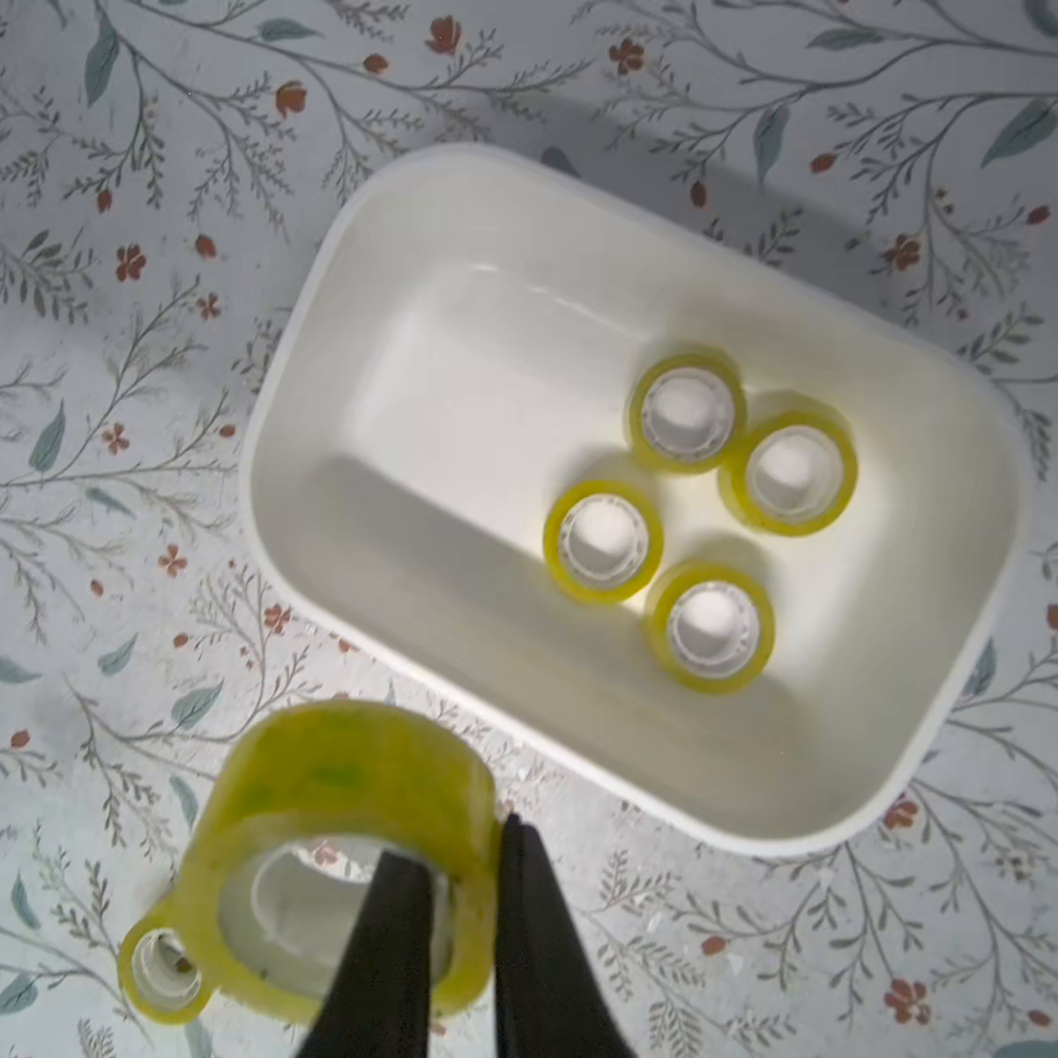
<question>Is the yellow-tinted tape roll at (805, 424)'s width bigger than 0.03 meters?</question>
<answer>yes</answer>
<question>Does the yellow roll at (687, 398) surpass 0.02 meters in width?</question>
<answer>yes</answer>
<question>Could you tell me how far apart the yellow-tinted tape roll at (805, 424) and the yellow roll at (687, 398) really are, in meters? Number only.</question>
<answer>0.045</answer>
